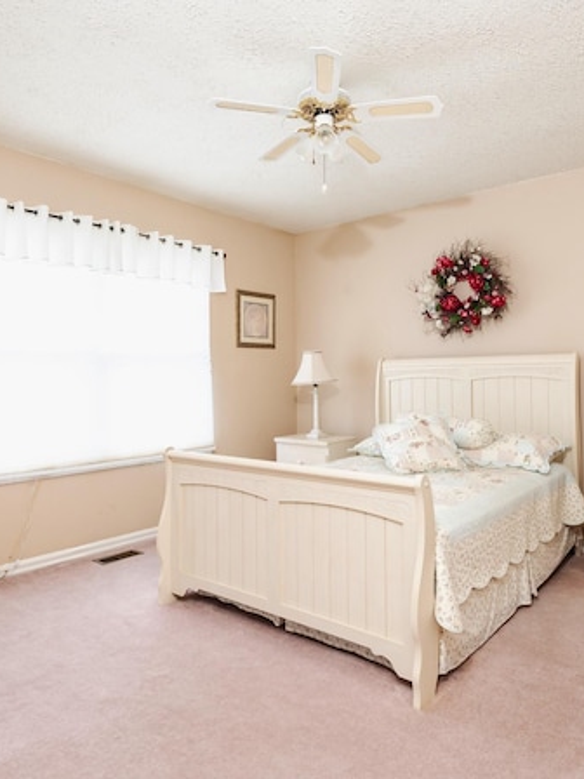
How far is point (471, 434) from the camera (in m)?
3.484
